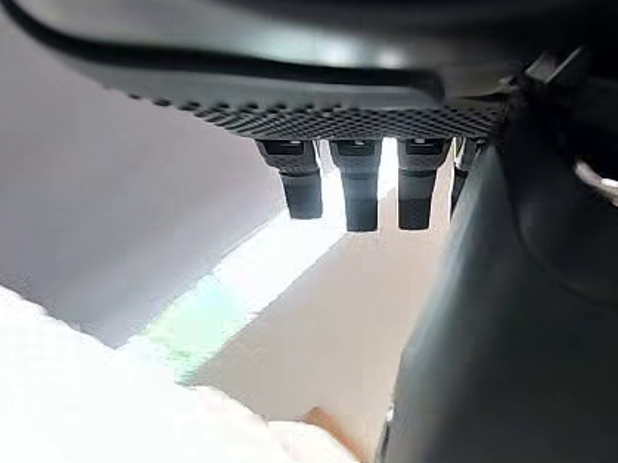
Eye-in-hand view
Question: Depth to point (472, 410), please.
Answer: 0.066 m

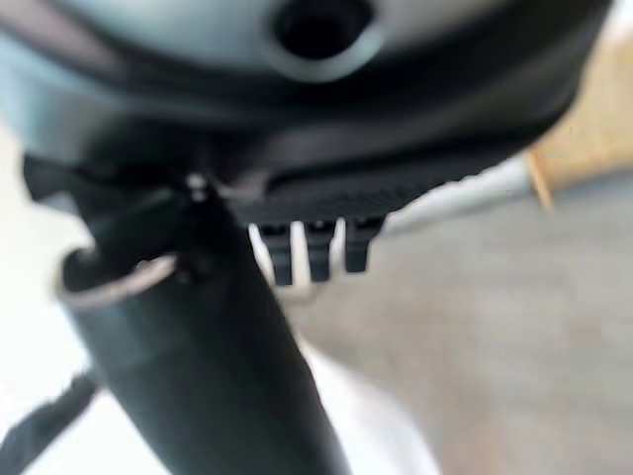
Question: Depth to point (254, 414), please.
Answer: 0.070 m

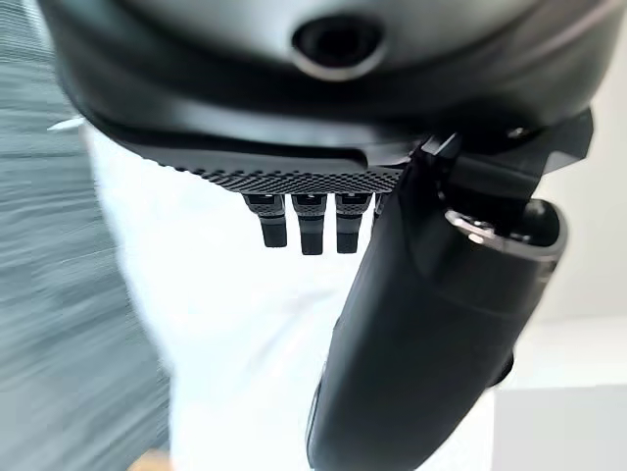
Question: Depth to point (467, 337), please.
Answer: 0.062 m

